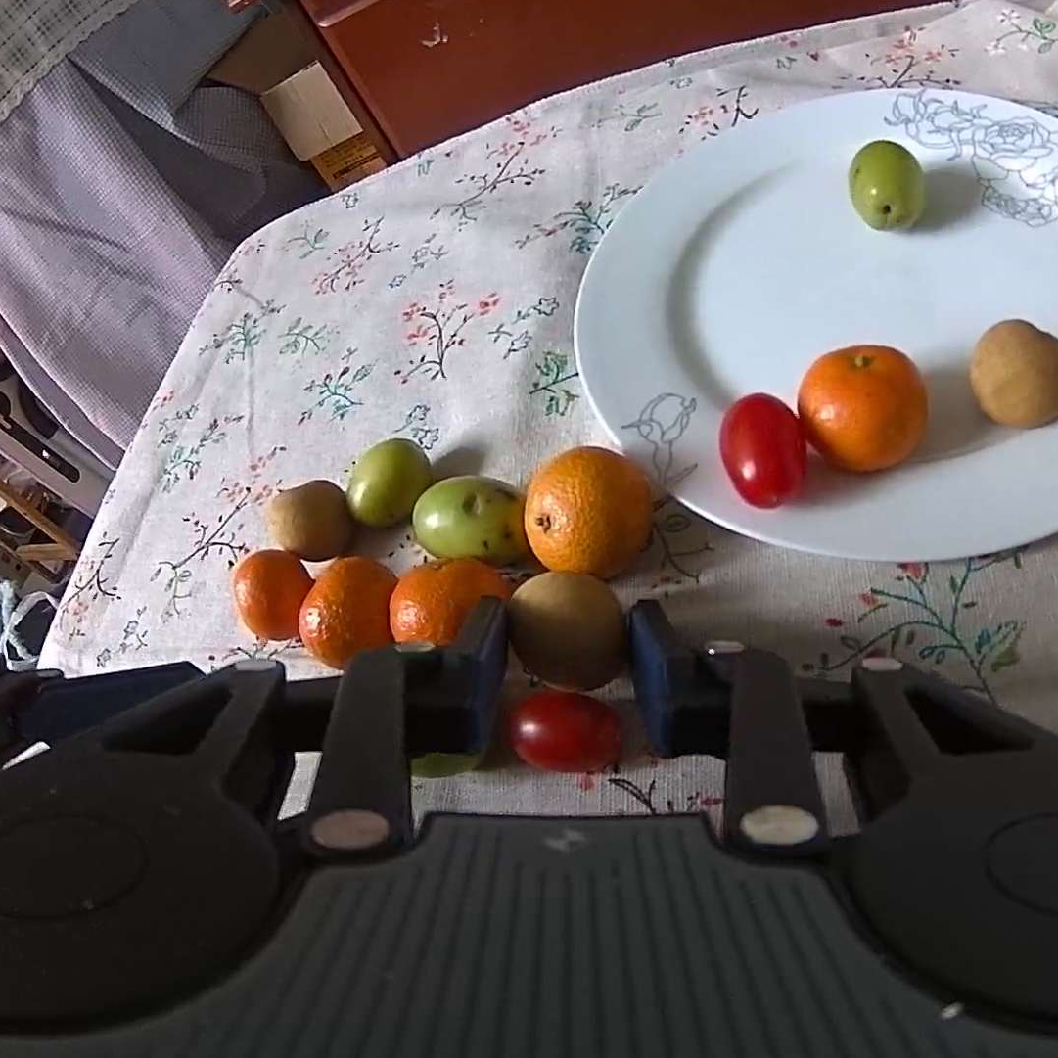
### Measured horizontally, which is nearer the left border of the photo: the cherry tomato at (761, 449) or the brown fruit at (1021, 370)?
the cherry tomato

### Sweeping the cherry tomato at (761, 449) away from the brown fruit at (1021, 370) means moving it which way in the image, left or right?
left

